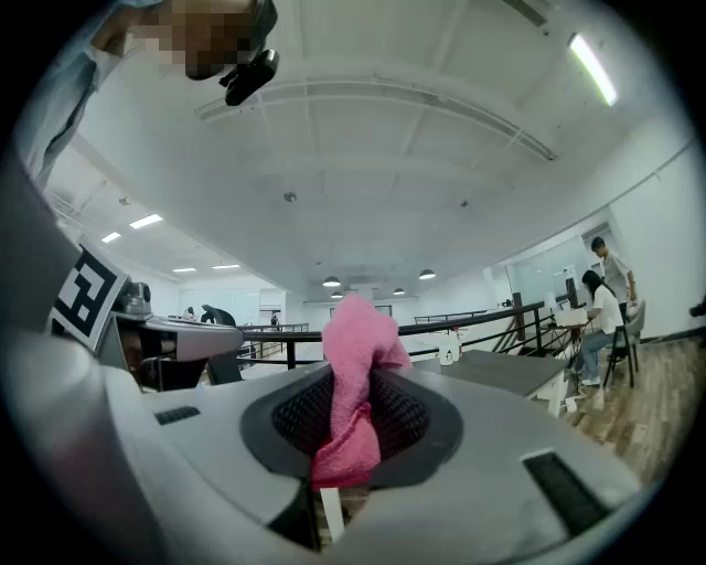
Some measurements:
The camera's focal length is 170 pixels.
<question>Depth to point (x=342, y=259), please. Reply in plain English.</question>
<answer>In this image, the depth of point (x=342, y=259) is roughly 6.02 m.</answer>
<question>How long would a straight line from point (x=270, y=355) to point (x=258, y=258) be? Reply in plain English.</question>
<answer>The distance from point (x=270, y=355) to point (x=258, y=258) is 2.60 m.</answer>
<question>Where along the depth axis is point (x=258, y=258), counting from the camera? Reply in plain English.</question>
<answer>From the look of it, point (x=258, y=258) is 3.37 m from the camera.</answer>
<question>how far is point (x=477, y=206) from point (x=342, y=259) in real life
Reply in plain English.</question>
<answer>distance from point (x=342, y=259) to point (x=477, y=206) is roughly 4.52 m</answer>
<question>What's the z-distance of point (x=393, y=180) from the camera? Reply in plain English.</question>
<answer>Relative to the camera, point (x=393, y=180) sits at a depth of 2.87 m.</answer>
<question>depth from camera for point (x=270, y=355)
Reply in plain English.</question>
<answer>From where the picture was taken, point (x=270, y=355) is about 3.97 m away.</answer>
